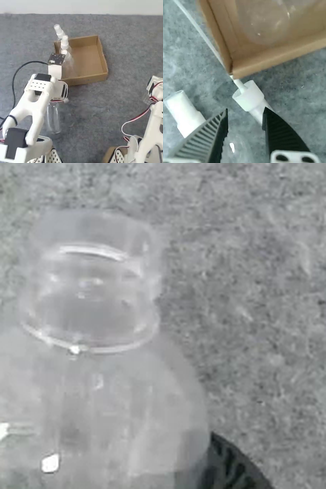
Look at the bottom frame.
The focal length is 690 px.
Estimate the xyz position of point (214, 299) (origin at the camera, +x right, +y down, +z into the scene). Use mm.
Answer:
(17, -9, 234)

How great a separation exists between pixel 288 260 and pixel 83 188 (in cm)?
7.4

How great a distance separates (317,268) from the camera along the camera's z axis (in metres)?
0.239

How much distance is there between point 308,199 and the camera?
0.806 ft

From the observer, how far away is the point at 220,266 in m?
0.237

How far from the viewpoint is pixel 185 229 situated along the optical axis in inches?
9.43

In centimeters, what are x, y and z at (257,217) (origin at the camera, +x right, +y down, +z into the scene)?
(3.2, -3.7, 24.3)

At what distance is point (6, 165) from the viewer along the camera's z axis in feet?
0.791

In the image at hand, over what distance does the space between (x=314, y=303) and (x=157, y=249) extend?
2.15 inches

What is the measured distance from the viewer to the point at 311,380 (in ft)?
0.752

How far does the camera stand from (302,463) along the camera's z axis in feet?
0.729

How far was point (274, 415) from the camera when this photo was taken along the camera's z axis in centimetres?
22.5

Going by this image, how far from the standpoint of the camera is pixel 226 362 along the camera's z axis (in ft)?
0.749

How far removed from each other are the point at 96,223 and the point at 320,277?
77 millimetres

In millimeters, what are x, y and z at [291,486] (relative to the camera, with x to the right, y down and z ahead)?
(39, 50, 220)
